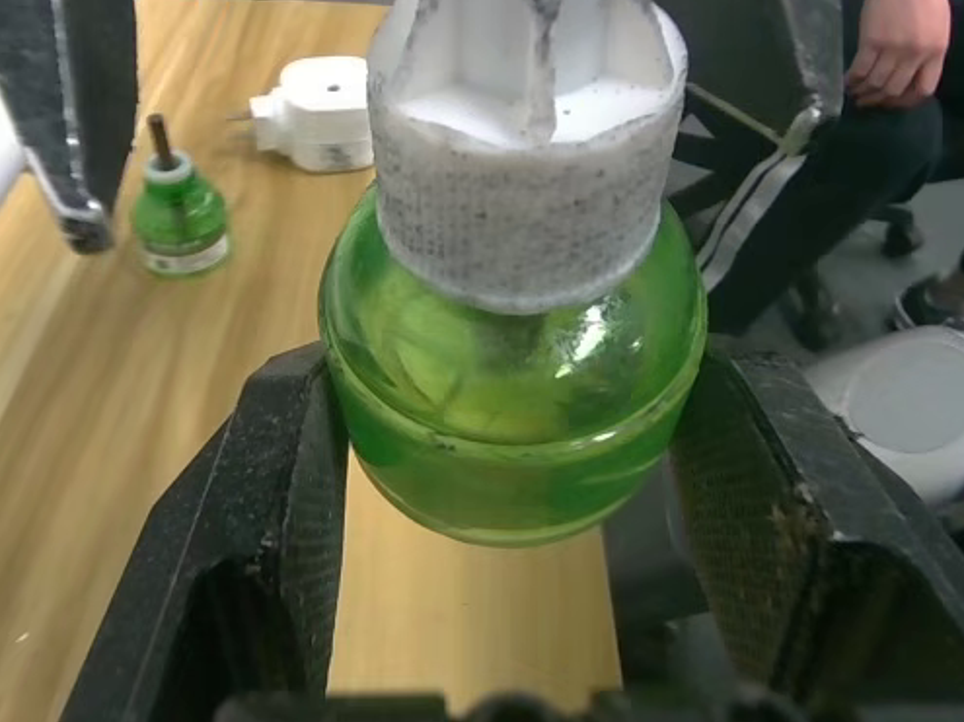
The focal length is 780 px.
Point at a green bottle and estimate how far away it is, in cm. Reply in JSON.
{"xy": [507, 429], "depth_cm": 7.3}
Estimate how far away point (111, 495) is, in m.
0.27
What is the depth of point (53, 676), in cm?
22.4
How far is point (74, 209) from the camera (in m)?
0.07
